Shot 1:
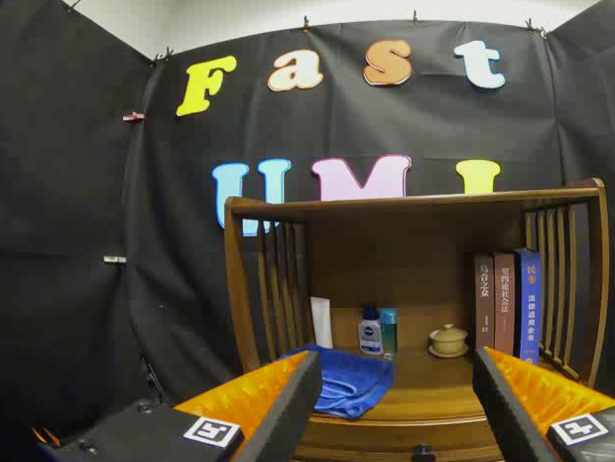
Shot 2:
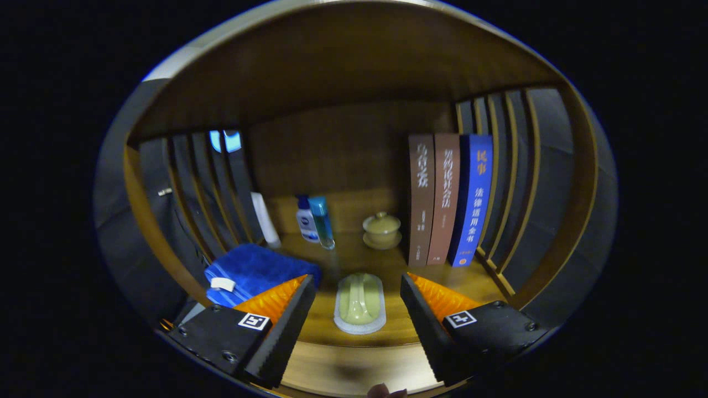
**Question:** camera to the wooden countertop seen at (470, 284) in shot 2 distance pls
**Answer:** 0.244m

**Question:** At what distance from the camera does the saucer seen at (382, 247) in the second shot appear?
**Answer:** 0.381m

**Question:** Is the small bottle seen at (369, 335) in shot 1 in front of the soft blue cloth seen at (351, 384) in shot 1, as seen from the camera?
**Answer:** nope

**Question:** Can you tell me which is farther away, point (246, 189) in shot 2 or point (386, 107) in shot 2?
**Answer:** point (246, 189) in shot 2

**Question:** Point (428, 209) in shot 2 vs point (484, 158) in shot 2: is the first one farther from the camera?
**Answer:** yep

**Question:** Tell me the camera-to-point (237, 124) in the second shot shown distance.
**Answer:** 0.321m

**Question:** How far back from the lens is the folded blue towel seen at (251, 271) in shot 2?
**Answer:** 0.254m

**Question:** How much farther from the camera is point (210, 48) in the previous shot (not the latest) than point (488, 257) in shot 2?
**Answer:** 1.114m

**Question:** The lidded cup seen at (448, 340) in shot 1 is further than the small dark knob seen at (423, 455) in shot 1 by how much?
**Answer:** 0.236m

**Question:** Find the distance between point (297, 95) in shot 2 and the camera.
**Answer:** 0.240m

